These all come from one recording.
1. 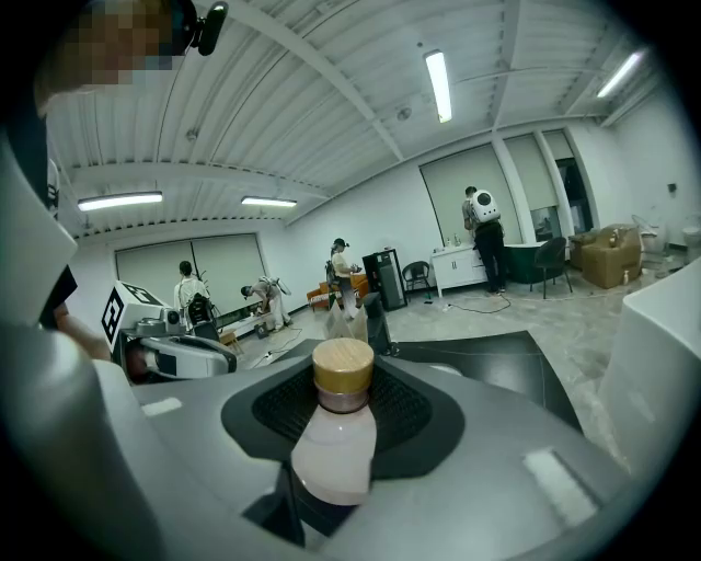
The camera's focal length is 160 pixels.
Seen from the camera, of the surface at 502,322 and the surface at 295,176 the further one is the surface at 295,176.
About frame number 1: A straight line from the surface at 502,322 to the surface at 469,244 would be 1.47 m long.
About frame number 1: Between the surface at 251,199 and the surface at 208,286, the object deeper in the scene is the surface at 208,286.
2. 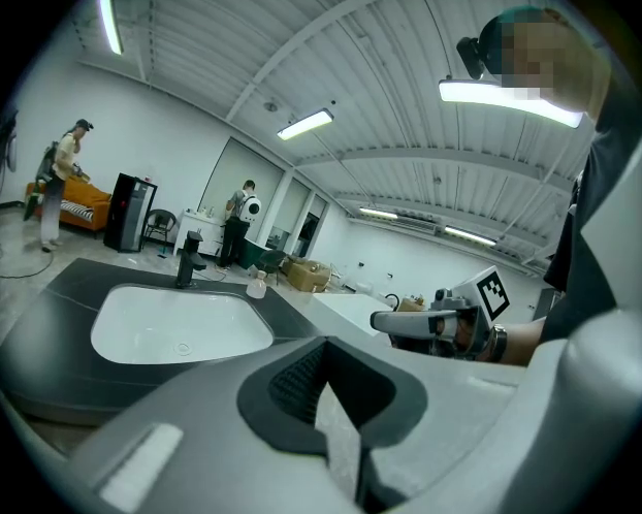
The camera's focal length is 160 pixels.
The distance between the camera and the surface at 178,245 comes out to 2.09 m.
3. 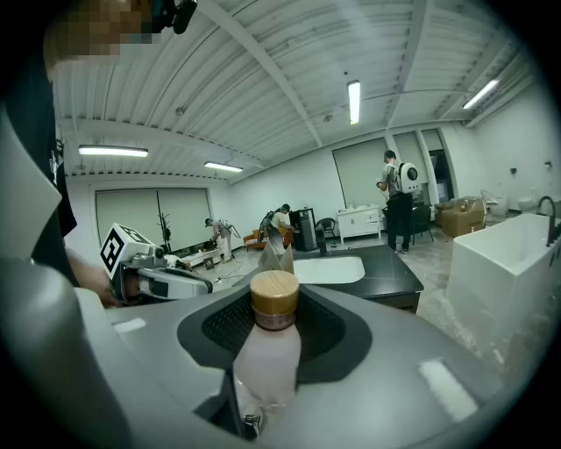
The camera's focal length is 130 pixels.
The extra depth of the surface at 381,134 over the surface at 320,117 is 0.40 m.
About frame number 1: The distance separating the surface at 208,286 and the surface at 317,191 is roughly 3.28 m.
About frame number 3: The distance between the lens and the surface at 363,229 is 2.83 m.
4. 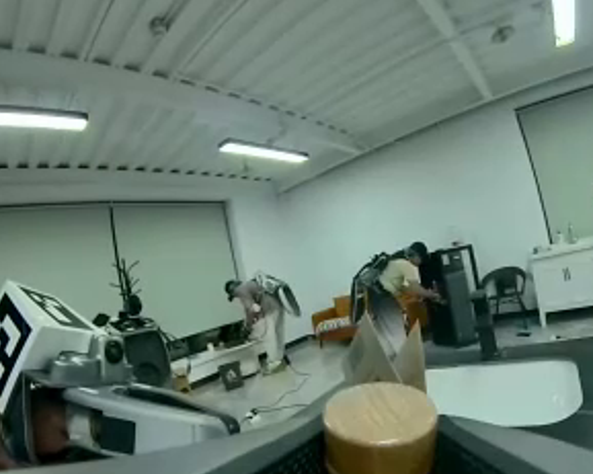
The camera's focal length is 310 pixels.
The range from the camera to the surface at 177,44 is 2.11 m.
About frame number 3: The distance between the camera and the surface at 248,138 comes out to 2.58 m.
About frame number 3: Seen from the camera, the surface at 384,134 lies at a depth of 2.64 m.
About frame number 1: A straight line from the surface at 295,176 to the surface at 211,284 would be 2.99 m long.
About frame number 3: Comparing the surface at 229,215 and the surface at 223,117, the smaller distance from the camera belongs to the surface at 223,117.
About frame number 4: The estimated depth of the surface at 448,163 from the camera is 3.55 m.
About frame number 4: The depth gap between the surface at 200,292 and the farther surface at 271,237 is 0.73 m.
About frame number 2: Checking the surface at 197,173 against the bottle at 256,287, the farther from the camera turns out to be the surface at 197,173.
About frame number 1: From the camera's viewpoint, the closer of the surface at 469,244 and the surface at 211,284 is the surface at 469,244.
